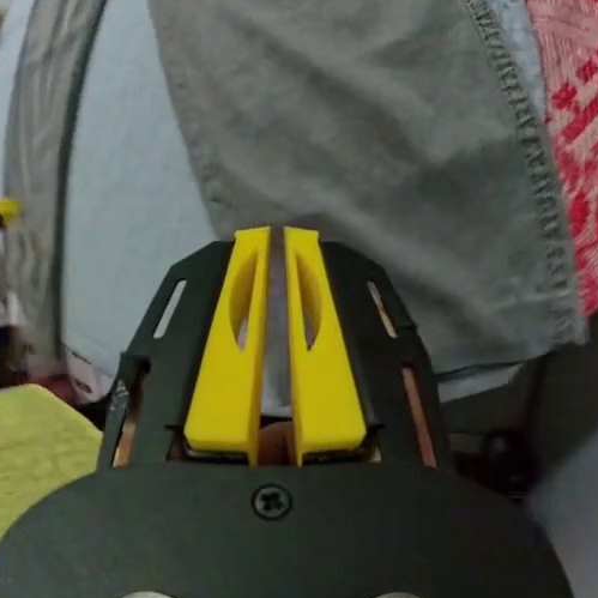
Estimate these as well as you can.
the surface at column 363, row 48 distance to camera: 24.2 centimeters
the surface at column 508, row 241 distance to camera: 22.4 centimeters
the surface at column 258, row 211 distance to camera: 30.4 centimeters
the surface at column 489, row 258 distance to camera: 23.3 centimeters
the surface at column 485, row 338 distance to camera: 24.1 centimeters
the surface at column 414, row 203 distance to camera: 25.1 centimeters
